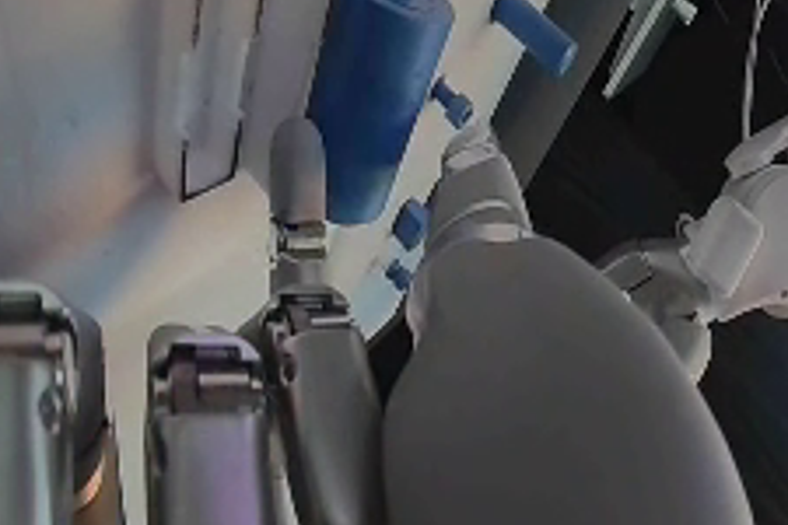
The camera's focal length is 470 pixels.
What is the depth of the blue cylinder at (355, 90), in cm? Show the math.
Physical span ≈ 2.7 cm
Edge pixels: (318, 80), (419, 109)
Apparent span = √((419 - 318)² + (109 - 80)²) = 105 px
Distance from the camera = focal length × physical span / apparent span = 470 × 2.7 / 105 = 12.1 cm
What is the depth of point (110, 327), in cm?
14.1
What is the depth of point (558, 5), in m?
0.32
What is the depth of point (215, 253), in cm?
16.7
